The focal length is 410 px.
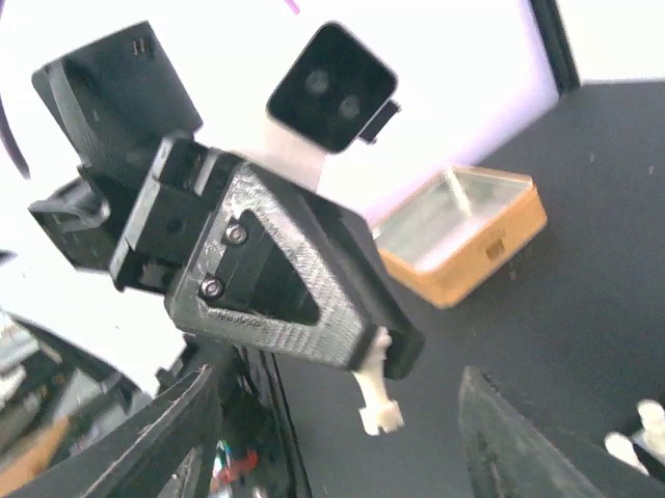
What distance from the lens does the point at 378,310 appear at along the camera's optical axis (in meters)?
0.12

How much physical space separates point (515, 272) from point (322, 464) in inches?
11.69

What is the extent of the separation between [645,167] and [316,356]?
1.753ft

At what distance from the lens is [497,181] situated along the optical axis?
0.55 metres

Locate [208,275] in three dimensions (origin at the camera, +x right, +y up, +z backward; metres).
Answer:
(-0.042, -0.009, -0.143)

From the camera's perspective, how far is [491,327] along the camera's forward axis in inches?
16.66

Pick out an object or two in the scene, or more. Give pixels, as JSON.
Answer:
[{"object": "gold tray", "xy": [467, 234]}]

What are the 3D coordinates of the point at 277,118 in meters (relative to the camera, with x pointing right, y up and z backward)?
(-0.019, 0.051, -0.157)

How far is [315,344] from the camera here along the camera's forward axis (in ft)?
0.38

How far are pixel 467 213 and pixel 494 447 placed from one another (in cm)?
58.6

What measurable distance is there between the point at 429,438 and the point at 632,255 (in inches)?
10.39

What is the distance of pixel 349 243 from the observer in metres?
0.15

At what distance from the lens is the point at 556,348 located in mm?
364

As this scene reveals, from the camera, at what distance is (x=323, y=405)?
47.6cm

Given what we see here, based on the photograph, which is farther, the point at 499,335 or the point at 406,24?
the point at 406,24

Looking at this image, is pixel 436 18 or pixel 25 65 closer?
pixel 25 65

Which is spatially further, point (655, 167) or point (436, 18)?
point (436, 18)

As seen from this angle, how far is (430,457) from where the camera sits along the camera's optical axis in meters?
0.35
